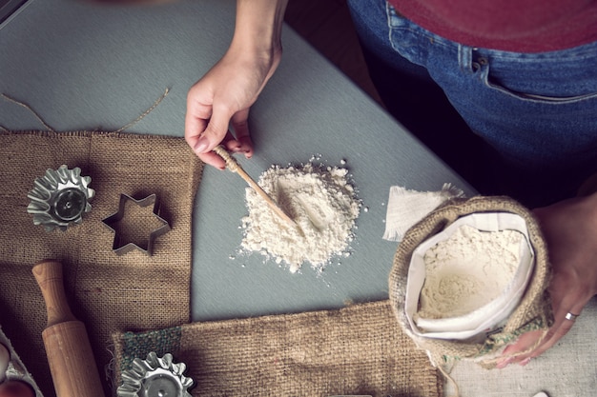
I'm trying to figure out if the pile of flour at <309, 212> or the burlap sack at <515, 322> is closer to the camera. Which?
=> Should be the burlap sack.
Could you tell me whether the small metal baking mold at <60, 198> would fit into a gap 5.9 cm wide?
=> No
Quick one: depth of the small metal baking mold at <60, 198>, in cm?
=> Somewhere near 101.8 cm.
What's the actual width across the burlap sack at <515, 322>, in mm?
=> Best guess: 150 mm.
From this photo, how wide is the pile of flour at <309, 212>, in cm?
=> Close to 14.7 cm.
